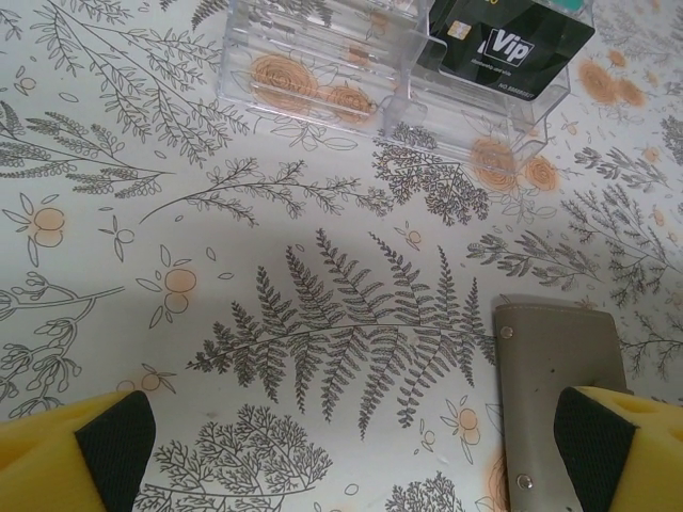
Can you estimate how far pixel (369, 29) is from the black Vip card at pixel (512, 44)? Around 3.7 in.
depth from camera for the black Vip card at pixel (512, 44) Around 9.4 in.
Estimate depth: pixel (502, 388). Around 8.7 in.
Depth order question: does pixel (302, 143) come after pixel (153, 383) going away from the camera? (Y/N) Y.
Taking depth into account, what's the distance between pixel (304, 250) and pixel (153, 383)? Around 3.5 in.
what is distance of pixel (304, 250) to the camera Around 8.2 in.
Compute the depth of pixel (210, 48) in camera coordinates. Around 9.0 in.
